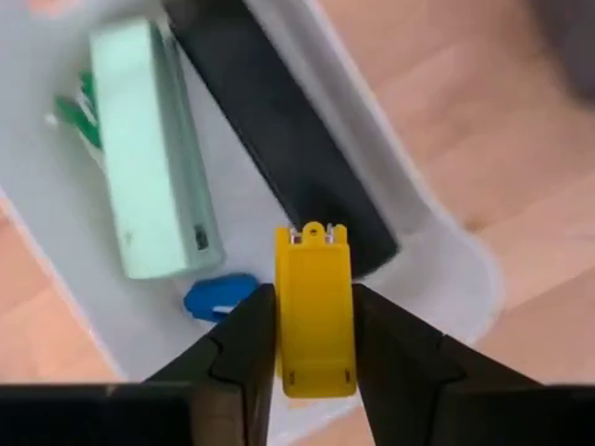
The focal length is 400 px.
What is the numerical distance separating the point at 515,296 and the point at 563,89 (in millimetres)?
112

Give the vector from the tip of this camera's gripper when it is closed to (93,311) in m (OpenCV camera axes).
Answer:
(-0.082, 0.014, 0.040)

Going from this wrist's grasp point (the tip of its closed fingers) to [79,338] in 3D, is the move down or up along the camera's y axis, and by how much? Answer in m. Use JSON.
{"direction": "down", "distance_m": 0.050}

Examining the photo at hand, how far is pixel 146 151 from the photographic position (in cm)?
16.3

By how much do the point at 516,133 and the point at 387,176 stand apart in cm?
7.1

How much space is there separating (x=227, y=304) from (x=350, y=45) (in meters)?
0.150

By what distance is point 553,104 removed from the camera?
217mm

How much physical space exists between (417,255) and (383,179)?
47 mm

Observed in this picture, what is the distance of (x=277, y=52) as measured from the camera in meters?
0.163

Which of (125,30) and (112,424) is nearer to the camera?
(112,424)

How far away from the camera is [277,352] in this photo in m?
0.091

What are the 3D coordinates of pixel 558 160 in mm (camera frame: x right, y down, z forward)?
(138, -33, 221)

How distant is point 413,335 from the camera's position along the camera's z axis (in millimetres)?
75

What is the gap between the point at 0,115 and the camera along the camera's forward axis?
153mm

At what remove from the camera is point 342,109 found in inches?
8.46

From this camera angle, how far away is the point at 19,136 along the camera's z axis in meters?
0.157

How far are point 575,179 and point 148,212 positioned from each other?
0.718 ft

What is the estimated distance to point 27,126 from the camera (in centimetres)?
16.4

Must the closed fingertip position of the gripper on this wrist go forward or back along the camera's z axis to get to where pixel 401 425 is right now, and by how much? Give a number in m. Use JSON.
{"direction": "back", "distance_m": 0.038}

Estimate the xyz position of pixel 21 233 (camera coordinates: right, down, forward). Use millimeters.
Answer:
(-162, 6, 224)

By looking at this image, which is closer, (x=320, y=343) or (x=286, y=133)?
(x=320, y=343)

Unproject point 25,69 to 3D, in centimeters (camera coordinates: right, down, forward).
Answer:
(-11.9, -6.7, 16.7)

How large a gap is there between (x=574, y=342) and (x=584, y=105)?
0.425ft

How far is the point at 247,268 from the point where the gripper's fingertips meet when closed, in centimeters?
11.8

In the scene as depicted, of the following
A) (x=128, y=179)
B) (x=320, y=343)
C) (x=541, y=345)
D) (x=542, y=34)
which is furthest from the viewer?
(x=541, y=345)

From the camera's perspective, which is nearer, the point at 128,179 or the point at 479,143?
the point at 128,179

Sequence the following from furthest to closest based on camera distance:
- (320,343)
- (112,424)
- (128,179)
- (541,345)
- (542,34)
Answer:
1. (541,345)
2. (542,34)
3. (128,179)
4. (320,343)
5. (112,424)
